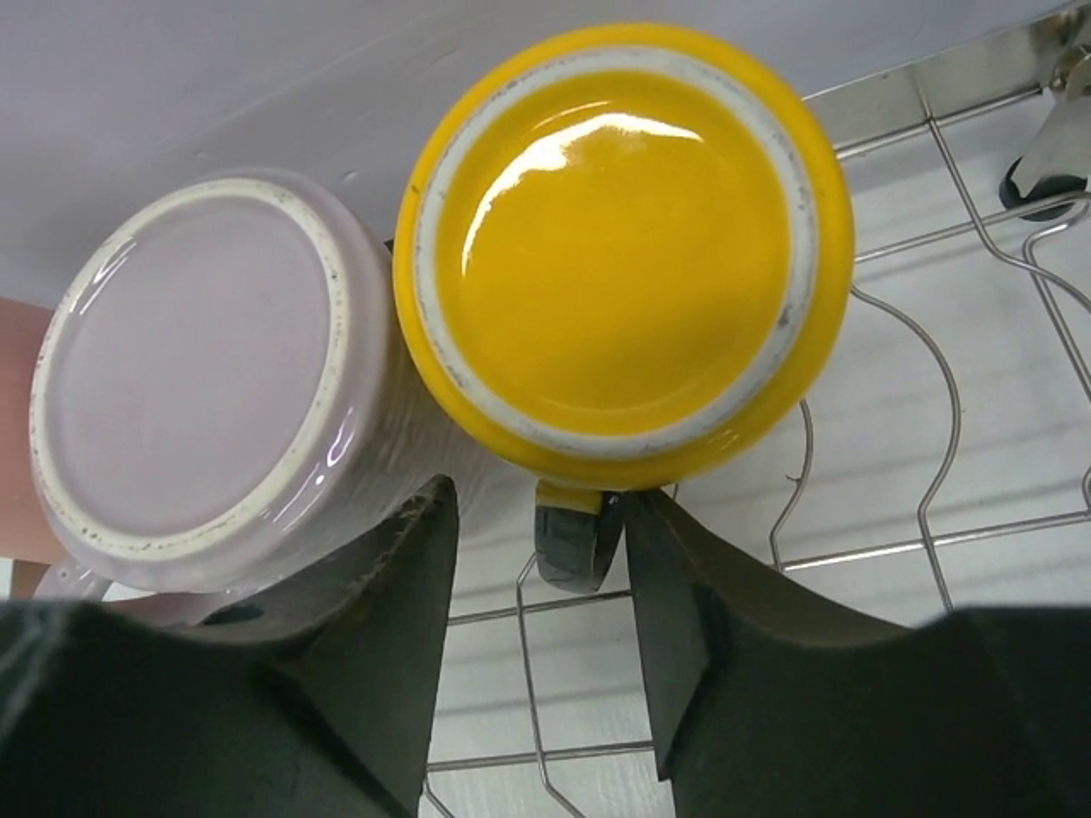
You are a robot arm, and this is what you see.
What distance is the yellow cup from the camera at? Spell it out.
Twelve centimetres.
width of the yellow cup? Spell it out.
Eight centimetres.
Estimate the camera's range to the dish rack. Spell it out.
Twenty-two centimetres.
